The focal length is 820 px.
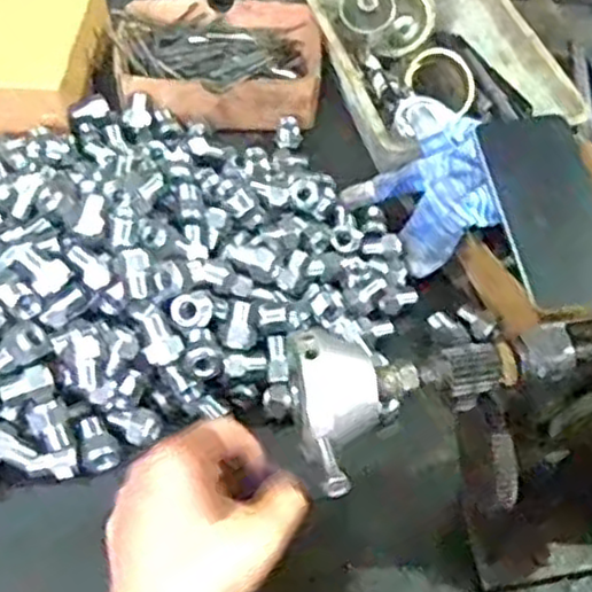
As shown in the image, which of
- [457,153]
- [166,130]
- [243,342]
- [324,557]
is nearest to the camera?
[324,557]

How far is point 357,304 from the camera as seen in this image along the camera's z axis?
552 millimetres

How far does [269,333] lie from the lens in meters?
0.516

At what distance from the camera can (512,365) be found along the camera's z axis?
1.149 ft

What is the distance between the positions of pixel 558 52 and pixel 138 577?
0.646 meters

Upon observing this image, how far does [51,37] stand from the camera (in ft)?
2.237

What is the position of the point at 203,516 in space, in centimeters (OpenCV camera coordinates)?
(-4.1, 9.8, 36.7)

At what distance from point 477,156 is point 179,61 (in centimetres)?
28.1

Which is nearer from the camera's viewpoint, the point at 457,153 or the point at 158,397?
the point at 158,397

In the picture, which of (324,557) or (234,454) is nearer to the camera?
(234,454)

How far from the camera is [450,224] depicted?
0.579 meters

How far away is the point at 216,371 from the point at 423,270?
0.186 meters

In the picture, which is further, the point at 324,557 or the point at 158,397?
the point at 158,397

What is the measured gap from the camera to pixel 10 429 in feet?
1.556

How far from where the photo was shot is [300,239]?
577 mm

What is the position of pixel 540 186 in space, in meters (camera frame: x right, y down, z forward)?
(0.183, -0.082, 0.609)

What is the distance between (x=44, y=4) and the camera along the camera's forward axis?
69.9 centimetres

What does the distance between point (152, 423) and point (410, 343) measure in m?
0.181

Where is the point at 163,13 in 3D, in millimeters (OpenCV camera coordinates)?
(-118, -252, 733)

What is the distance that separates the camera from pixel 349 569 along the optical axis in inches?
17.70

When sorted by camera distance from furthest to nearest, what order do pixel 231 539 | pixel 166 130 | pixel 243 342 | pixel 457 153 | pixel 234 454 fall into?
pixel 166 130 > pixel 457 153 > pixel 243 342 > pixel 234 454 > pixel 231 539

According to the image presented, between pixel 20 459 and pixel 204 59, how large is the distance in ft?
1.291

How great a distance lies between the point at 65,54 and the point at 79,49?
21mm
